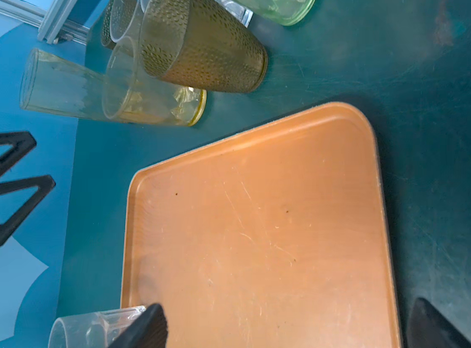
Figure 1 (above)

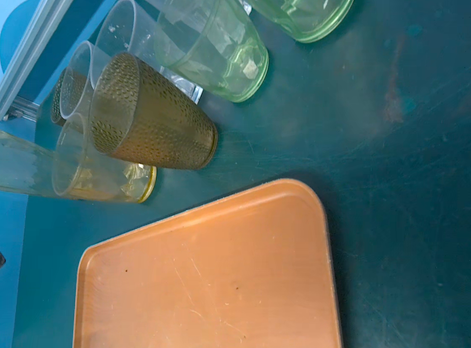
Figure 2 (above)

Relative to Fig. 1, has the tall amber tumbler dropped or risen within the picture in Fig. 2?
Dropped.
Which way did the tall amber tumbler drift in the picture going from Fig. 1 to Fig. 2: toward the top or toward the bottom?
Toward the bottom.
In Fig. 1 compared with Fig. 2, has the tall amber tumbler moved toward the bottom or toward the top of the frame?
Toward the top.
